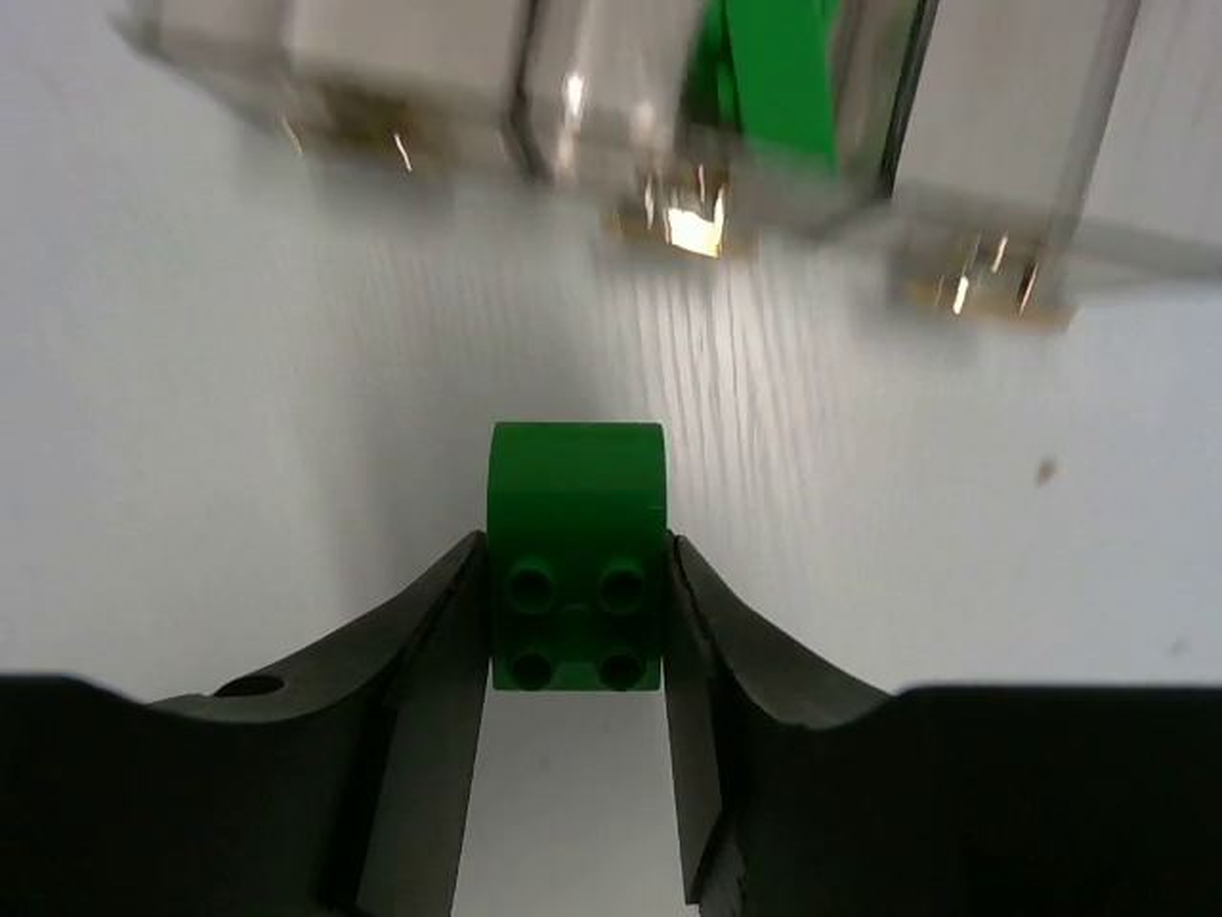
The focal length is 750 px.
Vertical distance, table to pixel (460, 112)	0 mm
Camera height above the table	220 mm
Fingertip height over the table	75 mm
